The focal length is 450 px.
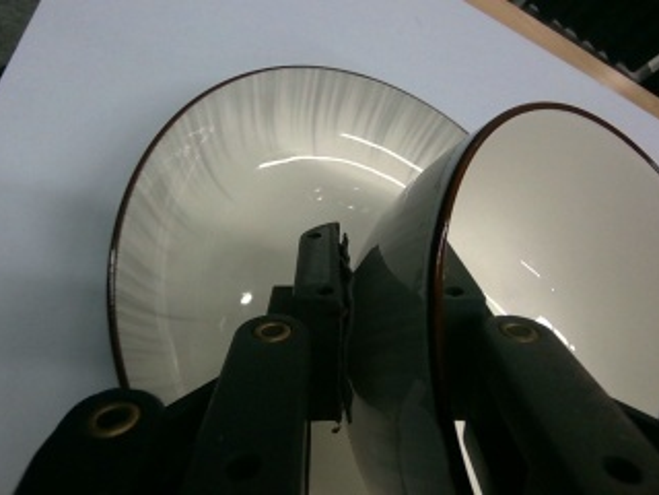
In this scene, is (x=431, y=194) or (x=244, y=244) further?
(x=244, y=244)

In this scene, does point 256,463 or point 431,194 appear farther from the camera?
point 431,194

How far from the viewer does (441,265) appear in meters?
0.078

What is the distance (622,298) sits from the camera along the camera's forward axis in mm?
164

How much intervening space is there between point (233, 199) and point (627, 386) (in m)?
0.155

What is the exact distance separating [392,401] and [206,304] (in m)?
0.077

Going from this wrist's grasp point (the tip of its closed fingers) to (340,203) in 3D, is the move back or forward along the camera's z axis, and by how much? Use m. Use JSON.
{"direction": "forward", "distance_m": 0.067}

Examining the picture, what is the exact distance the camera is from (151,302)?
0.118 metres

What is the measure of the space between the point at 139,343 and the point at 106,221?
0.164 ft

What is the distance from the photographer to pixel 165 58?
0.177 m

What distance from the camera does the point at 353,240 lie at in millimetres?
176

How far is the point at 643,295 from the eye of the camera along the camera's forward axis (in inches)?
6.30

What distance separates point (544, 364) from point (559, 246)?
0.391 ft

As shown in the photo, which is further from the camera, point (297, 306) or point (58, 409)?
point (58, 409)

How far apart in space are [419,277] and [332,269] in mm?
20

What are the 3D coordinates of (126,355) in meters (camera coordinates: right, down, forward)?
(-0.046, 0.024, 0.100)

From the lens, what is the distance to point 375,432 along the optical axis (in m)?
0.082

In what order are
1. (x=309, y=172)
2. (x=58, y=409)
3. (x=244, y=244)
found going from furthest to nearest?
1. (x=309, y=172)
2. (x=244, y=244)
3. (x=58, y=409)

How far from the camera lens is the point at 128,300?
0.348 ft

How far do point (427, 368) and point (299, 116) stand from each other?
126mm

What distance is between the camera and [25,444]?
0.349ft

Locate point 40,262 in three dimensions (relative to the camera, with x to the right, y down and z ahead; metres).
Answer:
(-0.081, 0.004, 0.125)

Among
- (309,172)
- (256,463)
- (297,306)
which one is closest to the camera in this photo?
(256,463)

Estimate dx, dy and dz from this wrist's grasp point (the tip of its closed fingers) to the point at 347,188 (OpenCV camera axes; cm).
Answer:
(-0.2, -3.2, 7.1)

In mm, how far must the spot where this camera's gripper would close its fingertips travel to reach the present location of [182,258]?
57

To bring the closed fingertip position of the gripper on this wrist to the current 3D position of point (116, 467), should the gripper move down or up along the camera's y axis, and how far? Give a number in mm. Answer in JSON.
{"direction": "down", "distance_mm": 18}

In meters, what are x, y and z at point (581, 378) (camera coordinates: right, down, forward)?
(0.035, 0.018, 0.062)
